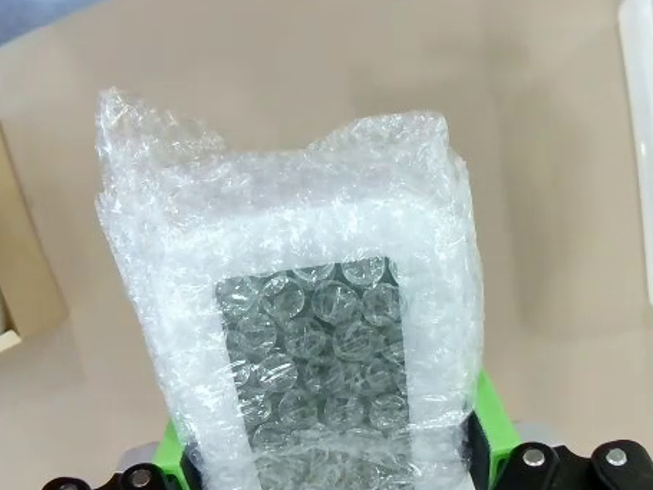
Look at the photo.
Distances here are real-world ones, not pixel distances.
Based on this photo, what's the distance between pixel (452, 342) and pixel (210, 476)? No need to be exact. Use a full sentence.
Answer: The distance from pixel (452, 342) to pixel (210, 476) is 7 centimeters.
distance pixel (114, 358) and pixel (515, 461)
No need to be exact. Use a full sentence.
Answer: The segment joining pixel (114, 358) and pixel (515, 461) has a length of 51 centimeters.
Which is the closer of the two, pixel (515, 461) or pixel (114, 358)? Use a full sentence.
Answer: Out of pixel (515, 461) and pixel (114, 358), closest to the camera is pixel (515, 461).
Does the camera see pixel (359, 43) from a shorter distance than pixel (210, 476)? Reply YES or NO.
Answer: NO
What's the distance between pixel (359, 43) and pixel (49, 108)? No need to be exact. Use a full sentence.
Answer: As the crow flies, pixel (359, 43) to pixel (49, 108) is 33 centimeters.
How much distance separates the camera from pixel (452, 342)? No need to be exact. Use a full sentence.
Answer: The range from the camera to pixel (452, 342) is 12 centimeters.
